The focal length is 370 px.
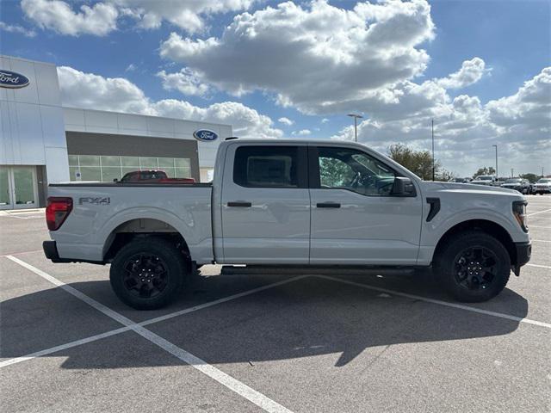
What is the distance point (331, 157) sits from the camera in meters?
4.59

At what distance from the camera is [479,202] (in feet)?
14.8

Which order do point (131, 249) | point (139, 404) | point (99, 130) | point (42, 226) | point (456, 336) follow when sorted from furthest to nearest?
1. point (99, 130)
2. point (42, 226)
3. point (131, 249)
4. point (456, 336)
5. point (139, 404)

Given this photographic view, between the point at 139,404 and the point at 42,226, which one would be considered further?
the point at 42,226

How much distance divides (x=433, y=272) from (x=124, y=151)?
3047 centimetres

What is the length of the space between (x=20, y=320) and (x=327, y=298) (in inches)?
148

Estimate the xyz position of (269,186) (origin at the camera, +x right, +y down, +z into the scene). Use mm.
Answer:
(-79, -246, 4480)

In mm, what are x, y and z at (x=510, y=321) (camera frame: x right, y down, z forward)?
(2603, 1271, 4070)

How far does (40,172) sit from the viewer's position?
82.5 feet

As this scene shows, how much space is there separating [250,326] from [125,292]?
1650mm

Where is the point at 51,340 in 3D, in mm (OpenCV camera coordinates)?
(-2300, 1373, 3775)

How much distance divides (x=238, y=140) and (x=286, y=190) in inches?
35.8

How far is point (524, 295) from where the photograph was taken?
4.93m

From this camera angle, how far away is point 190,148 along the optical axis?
3547 cm

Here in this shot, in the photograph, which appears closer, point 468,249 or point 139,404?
point 139,404

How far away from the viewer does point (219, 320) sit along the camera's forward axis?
13.8 ft

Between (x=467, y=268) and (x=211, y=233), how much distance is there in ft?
10.6

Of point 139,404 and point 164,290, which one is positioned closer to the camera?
point 139,404

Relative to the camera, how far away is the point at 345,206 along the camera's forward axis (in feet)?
14.4

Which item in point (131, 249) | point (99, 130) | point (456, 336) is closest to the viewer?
point (456, 336)

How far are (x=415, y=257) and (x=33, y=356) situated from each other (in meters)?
4.19

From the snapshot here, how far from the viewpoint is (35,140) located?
2431cm

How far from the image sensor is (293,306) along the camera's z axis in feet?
15.1
